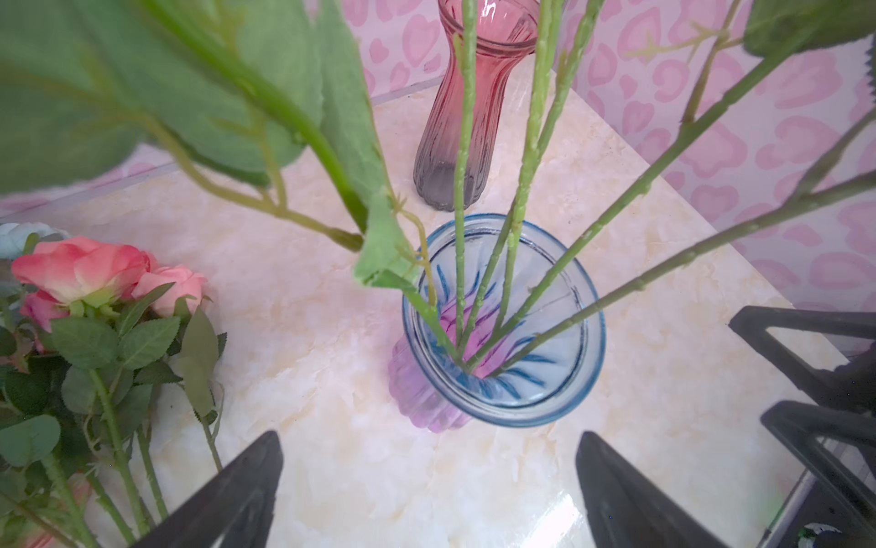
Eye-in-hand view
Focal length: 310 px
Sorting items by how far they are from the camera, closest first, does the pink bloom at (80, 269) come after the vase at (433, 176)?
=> no
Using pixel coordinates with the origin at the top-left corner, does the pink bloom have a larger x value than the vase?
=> no
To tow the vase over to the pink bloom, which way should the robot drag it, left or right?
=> left
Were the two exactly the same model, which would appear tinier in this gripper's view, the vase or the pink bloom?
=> the vase
